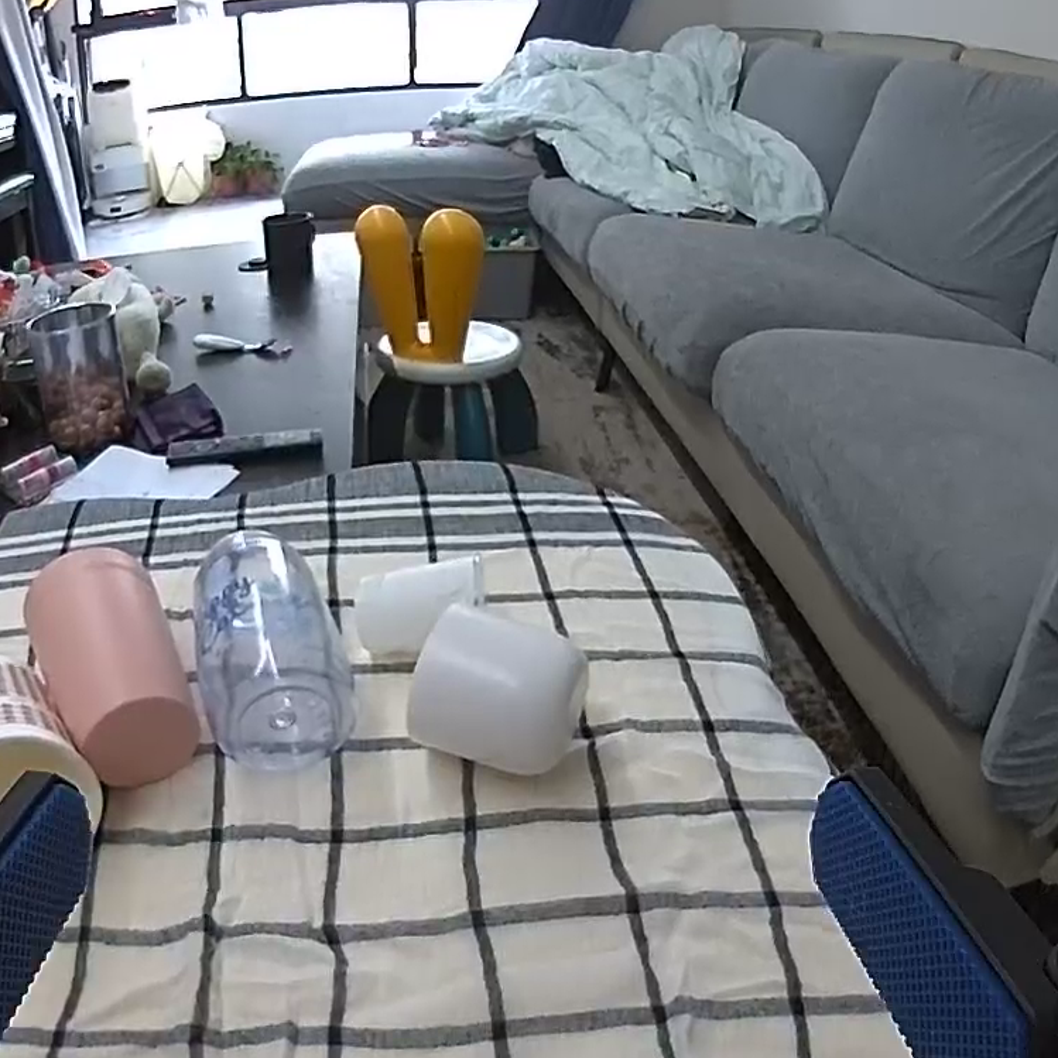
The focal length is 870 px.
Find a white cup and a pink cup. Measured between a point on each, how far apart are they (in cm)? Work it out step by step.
White cup: pixel (496, 695), depth: about 35.7 cm
Pink cup: pixel (96, 626), depth: about 38.0 cm
Offset in the image plane: about 18.5 cm
Depth offset = 38.0 - 35.7 = 2.3 cm
Distance = sqrt(offset in the image plane^2 + depth offset^2) = sqrt(18.5^2 + 2.3^2) = 18.6 cm
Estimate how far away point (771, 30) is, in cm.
243.9
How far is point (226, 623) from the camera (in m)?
0.378
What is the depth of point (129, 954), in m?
0.300
